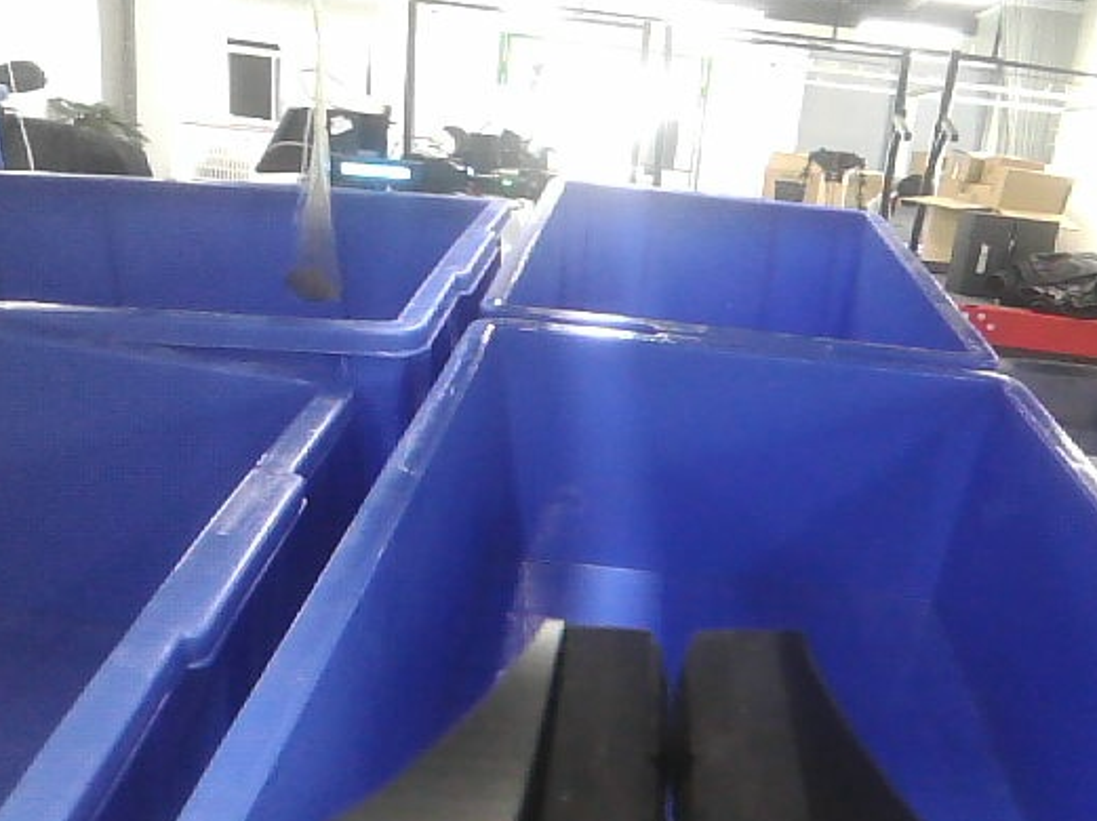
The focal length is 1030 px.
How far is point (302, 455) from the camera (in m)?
0.47
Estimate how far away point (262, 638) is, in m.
0.41
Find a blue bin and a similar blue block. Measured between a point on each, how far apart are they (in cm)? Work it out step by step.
Blue bin: at (609, 255), depth ≈ 109.7 cm
Similar blue block: at (154, 478), depth ≈ 55.1 cm
Gap in the image plane ≈ 31.5 cm
Depth gap = 109.7 - 55.1 = 54.6 cm
Distance = √(gap in the image plane² + depth gap²) = √(31.5² + 54.6²) = 63.0 cm
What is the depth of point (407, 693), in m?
0.44
